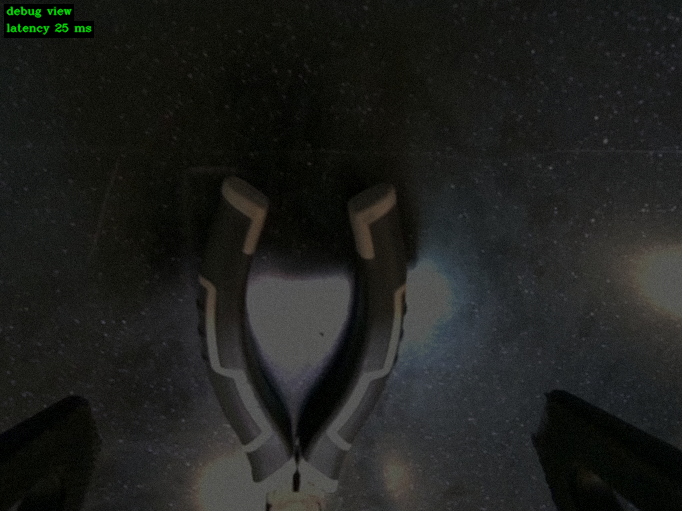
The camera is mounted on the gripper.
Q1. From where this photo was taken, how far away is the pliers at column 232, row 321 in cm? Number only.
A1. 11.9

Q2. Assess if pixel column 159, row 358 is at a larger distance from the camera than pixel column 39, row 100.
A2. Yes

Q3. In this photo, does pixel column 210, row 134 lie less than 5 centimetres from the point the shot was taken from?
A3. No

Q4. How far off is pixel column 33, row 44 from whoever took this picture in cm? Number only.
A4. 10.6

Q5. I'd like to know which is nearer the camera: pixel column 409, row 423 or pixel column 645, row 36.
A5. pixel column 645, row 36

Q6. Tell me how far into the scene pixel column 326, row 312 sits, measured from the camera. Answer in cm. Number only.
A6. 14.0

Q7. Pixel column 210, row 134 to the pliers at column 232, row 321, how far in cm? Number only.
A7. 5.0

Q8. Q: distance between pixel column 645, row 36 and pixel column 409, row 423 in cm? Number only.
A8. 13.4

